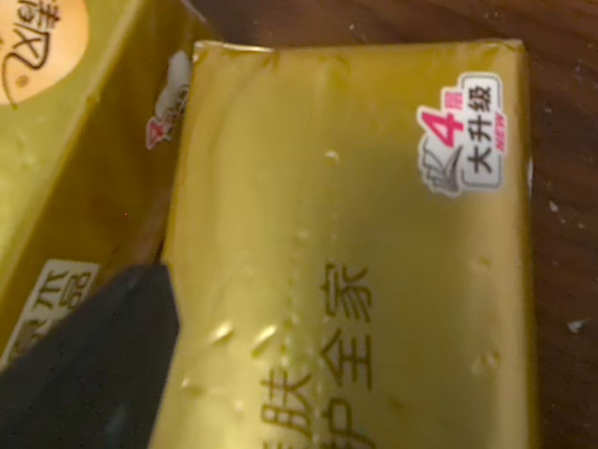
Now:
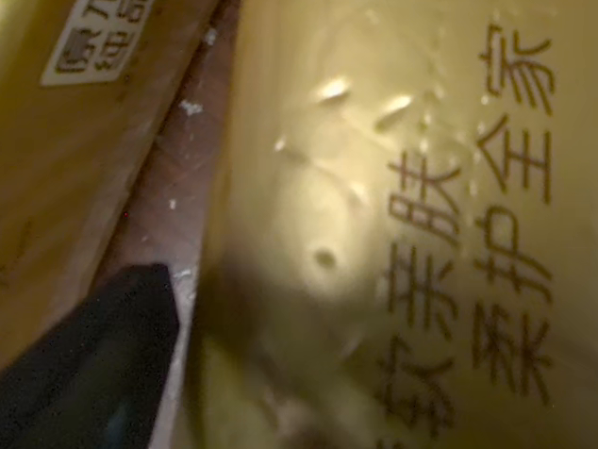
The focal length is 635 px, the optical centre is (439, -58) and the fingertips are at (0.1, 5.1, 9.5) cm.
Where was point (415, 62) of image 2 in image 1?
[278, 299]
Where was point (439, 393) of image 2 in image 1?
out of view
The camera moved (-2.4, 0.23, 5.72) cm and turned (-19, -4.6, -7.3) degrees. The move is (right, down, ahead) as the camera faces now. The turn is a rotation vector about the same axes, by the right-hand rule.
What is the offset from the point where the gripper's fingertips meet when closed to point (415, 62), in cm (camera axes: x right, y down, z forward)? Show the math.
Match in image 1: (278, 299)
Lens distortion: small
With the camera's turn undone = (278, 299) rotated by (19, 4.6, 7.3) degrees = (320, 38)
Shift in x = 320 - 415 = -95 px
Pixels from centre = 320 - 439 = -119 px
Depth = (focal length × move right - pixels from centre × move ahead) / shift = (635 × (-2.4) - (-119) × 5.72) / (-95) = (-1524 - (-680.68)) / (-95) = -843.32 / (-95) = 8.9 cm
Right of the camera = (x - centre x) × depth / focal length = (415 - 439) × 8.9 / 635 = -0.3 cm
Down from the camera = (y - centre y) × depth / focal length = (62 - (-58)) × 8.9 / 635 = 1.7 cm
Offset = (right, down, depth) - fingertips = (-0.3, 1.7, 8.9) - (0.1, 5.1, 9.5) = (-0.4, -3.4, -0.6) cm
Between the fingers? no
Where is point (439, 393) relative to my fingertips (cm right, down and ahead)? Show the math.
Match in image 1: out of view, so can't triangulate
Estimated depth ≈ 8.2 cm
Right of the camera ≈ 0.0 cm
Down from the camera ≈ 5.5 cm
Offset = (right, down, depth) - fingertips = (0.0, 5.5, 8.2) - (0.1, 5.1, 9.5) = (-0.1, 0.4, -1.3) cm
Between the fingers? yes
